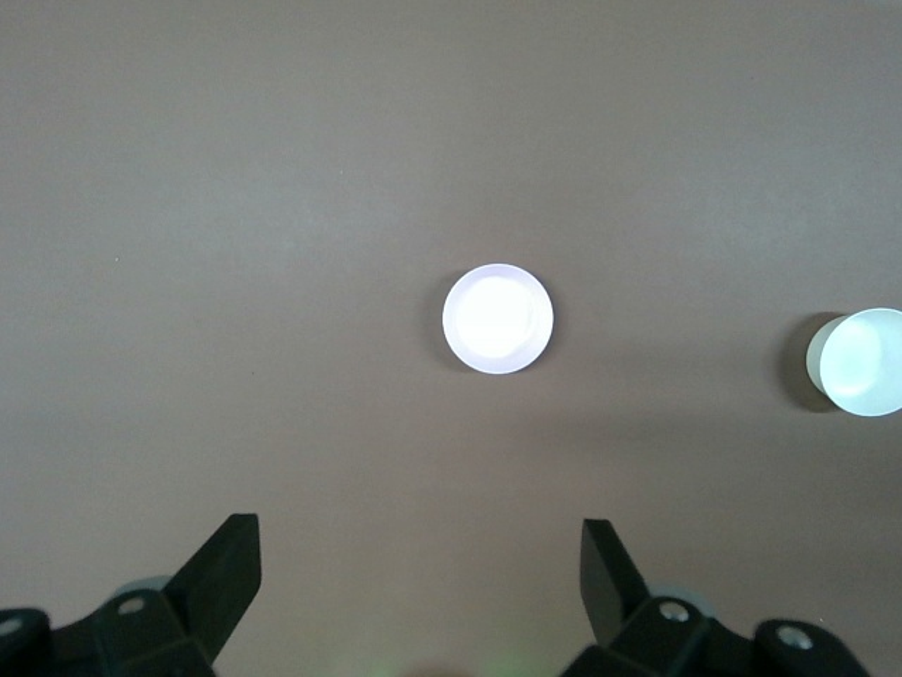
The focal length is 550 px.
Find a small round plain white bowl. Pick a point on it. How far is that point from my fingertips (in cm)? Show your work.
Where the fingertips would meet: pixel (421, 551), depth ~ 16.4 cm
Small round plain white bowl: pixel (860, 361), depth ~ 60.2 cm
Forward = object depth - fingertip depth = 60.2 - 16.4 = 43.8 cm
Right of the fingertips ~ 46.1 cm
Down from the fingertips ~ -4.3 cm
Straight-line distance = sqrt(forward**2 + right**2 + down**2) = sqrt(43.8**2 + 46.1**2 + (-4.3)**2) = 63.7 cm
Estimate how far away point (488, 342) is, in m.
0.634
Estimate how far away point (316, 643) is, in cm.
68.2
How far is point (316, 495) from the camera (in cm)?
66.2
